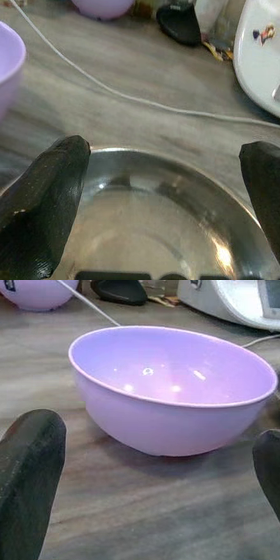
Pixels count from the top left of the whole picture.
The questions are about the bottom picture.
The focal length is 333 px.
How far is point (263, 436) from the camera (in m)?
0.102
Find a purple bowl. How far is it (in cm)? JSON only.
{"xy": [171, 389], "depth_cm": 28.6}
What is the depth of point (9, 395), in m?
0.283
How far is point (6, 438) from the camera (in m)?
0.080
